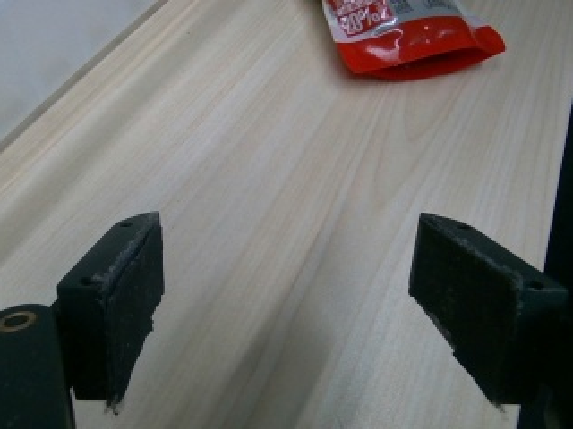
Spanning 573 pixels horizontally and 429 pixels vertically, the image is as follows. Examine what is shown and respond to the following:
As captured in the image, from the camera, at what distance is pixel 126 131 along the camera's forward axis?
151mm

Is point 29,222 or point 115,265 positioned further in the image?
point 29,222

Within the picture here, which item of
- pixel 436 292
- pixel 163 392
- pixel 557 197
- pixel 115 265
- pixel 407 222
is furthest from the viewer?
pixel 557 197

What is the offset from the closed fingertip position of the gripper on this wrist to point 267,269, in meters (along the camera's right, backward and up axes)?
(-0.007, -0.026, -0.012)

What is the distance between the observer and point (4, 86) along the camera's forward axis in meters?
0.121

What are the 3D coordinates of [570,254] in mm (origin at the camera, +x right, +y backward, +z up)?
(160, -232, -23)

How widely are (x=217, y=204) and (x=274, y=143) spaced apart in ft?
0.123

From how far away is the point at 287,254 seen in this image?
0.143 meters

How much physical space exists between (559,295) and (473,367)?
0.86 inches

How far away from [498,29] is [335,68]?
0.108 metres

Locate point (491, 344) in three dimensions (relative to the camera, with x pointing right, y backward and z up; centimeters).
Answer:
(3.8, -7.6, -2.4)

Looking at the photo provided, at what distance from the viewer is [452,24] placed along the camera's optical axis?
18.9 centimetres

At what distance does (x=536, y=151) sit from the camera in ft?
0.630

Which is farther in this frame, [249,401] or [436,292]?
[249,401]

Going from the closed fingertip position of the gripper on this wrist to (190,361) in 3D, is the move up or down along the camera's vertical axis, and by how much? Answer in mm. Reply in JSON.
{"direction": "down", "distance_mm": 39}

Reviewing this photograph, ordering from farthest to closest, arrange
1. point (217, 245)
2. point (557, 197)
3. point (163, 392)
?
point (557, 197) > point (217, 245) > point (163, 392)

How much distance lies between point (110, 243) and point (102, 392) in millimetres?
28

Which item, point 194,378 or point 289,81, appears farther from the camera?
point 289,81

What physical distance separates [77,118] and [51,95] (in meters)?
0.013

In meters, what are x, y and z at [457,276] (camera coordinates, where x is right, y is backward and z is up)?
(0.036, -0.086, -0.013)

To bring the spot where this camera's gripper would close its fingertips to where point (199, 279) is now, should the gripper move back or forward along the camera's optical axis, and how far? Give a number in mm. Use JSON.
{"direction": "forward", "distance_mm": 19}

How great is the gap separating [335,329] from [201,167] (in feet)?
0.258

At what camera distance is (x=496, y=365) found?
2.92 inches

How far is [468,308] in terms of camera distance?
8.3 centimetres

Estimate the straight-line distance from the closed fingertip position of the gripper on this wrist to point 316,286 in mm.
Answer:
34

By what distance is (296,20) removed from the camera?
0.651ft

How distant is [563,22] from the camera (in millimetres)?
242
